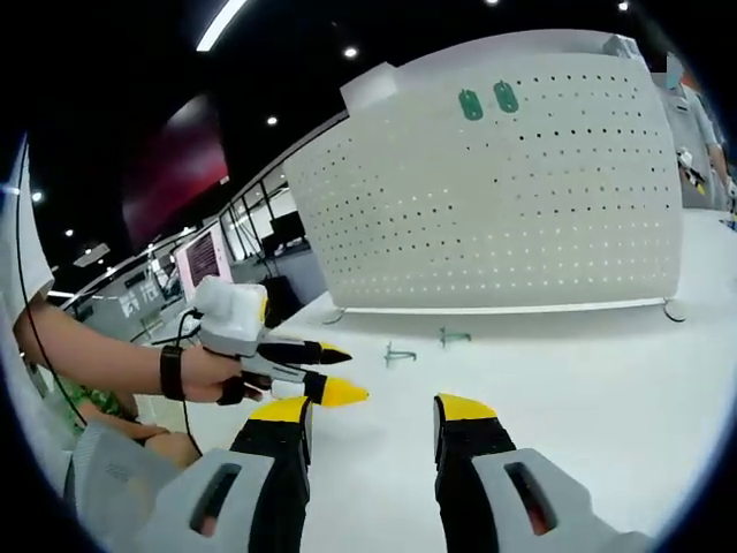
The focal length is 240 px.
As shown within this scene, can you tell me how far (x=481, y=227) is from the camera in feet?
1.042

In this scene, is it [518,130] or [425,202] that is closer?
[518,130]

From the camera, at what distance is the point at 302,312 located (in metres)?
0.654

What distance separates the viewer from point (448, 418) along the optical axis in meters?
0.080

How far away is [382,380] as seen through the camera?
311mm

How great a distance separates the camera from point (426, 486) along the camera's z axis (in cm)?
15.3

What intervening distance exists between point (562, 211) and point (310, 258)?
7.191 ft

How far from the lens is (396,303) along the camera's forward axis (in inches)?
18.53

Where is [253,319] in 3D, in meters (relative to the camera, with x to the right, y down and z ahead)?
(-0.115, 0.034, 0.216)

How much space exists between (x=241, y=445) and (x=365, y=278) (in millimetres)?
434

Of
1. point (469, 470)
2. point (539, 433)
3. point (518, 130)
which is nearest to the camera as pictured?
point (469, 470)

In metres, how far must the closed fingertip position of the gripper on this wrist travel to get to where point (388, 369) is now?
0.211

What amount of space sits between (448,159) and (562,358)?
30.1cm

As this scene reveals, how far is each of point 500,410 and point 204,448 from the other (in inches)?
15.93

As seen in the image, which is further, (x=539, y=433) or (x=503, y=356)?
(x=503, y=356)

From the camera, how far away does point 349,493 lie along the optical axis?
0.537ft

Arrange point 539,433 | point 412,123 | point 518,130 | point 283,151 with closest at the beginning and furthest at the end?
1. point 539,433
2. point 518,130
3. point 412,123
4. point 283,151

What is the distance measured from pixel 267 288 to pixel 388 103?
2520 mm

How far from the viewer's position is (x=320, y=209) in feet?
1.525

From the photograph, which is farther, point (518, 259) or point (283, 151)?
point (283, 151)

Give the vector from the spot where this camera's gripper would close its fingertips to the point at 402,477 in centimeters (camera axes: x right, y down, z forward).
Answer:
(1.6, 12.0, 4.1)

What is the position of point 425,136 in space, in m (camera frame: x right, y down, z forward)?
(0.076, -0.211, 0.295)

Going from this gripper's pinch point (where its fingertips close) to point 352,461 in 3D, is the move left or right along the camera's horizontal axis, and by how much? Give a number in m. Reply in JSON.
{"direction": "left", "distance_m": 0.031}

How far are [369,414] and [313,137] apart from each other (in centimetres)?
437.4

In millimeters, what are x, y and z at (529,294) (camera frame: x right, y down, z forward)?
(239, 15, 316)

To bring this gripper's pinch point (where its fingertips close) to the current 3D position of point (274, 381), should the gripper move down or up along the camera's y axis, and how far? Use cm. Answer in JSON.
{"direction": "down", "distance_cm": 3.7}

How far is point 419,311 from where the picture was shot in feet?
1.483
